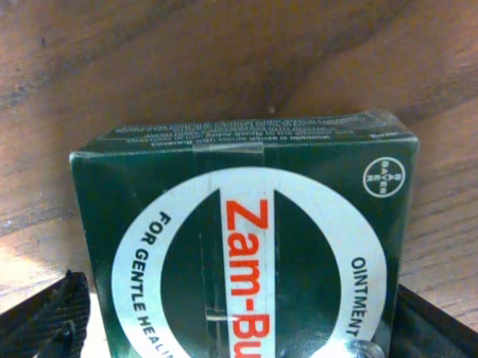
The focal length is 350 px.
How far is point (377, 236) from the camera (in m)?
0.066
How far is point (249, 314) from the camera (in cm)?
7.2
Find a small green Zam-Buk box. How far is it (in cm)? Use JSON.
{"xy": [244, 210], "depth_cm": 6.5}
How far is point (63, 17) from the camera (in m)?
0.080
